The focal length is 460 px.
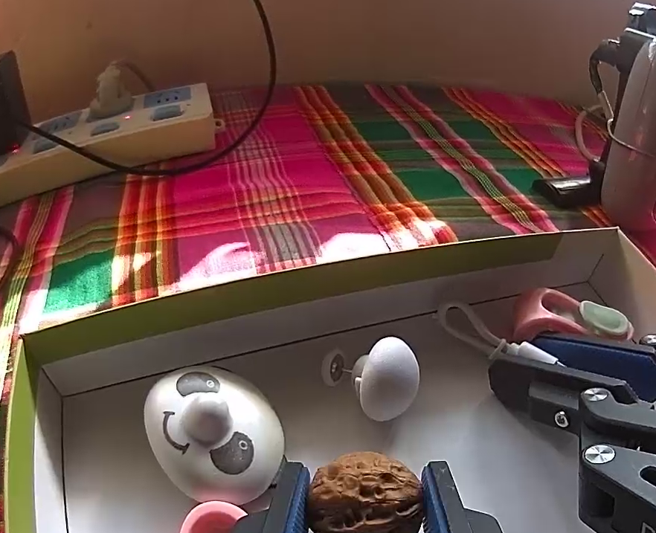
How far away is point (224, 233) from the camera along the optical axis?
21.6 centimetres

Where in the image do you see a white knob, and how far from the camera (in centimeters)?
[390, 375], 13.0 centimeters

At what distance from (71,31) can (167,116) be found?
158mm

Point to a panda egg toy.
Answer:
[213,434]

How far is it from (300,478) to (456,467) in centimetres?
5.5

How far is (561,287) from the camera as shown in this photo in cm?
19.5

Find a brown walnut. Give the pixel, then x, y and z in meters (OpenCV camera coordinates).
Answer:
[366, 514], at (0.009, 0.059, 0.098)

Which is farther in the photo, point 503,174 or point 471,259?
point 503,174

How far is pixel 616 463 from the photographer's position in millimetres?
78

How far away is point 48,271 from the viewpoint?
0.20 metres

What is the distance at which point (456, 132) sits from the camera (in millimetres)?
334

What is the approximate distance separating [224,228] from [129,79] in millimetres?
226

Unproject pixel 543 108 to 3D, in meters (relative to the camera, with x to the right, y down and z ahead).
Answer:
(0.213, -0.172, 0.416)

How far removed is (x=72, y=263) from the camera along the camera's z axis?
0.20 m

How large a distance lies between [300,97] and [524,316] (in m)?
0.28

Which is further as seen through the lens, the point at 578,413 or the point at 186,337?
the point at 186,337

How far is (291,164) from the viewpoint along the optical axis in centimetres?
27.4

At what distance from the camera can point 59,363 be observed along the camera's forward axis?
0.13 meters

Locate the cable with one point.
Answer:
[497, 345]

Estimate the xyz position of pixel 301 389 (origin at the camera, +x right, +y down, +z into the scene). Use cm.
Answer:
(-0.9, 4.1, 14.9)

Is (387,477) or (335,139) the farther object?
(335,139)
